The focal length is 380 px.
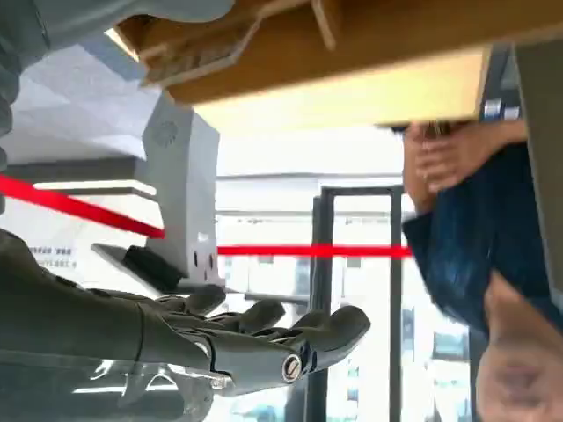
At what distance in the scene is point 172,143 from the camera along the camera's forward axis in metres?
1.203

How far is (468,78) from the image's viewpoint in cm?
43.2

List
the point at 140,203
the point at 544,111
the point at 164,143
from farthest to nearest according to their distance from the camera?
the point at 140,203 → the point at 164,143 → the point at 544,111

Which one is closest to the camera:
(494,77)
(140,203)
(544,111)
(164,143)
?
(544,111)

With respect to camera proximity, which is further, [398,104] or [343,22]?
[398,104]

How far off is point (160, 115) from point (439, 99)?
0.978 meters

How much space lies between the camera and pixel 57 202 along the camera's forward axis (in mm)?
899

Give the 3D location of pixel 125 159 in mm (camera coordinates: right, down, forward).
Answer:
(-1117, -368, 2658)

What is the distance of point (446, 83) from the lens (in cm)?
44.4

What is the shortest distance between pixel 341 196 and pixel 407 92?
2.553m

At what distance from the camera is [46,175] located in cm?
264.9

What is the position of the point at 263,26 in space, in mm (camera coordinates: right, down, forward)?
(-10, -97, 200)

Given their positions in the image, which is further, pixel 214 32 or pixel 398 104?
pixel 398 104

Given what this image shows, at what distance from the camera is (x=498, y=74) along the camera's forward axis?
1.334 ft

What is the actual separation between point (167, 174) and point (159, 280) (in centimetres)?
34.2

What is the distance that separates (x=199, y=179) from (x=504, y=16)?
112.8cm

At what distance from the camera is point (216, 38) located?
17.4cm

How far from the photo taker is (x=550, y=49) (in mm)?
241

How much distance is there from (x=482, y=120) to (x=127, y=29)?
47.3cm

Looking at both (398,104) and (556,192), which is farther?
(398,104)

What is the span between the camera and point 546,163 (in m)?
0.207

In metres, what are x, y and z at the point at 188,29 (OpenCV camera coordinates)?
(-0.046, -0.089, 0.184)
